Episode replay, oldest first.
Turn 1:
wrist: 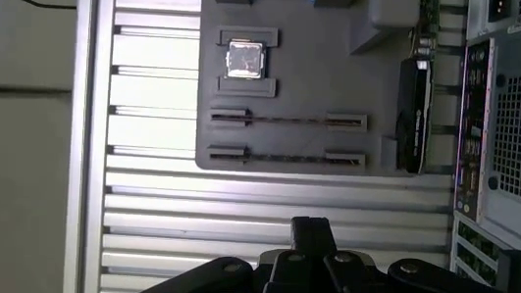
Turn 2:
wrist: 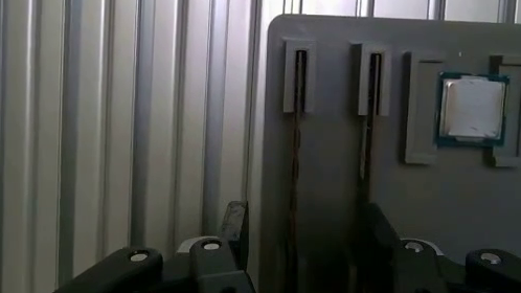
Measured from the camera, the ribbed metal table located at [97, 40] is 8.8 in away.
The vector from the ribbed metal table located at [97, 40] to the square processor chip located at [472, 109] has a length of 7.9 in.
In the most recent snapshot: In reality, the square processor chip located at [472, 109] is 1.4 in wide.
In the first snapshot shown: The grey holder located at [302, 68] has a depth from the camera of 14.5 in.
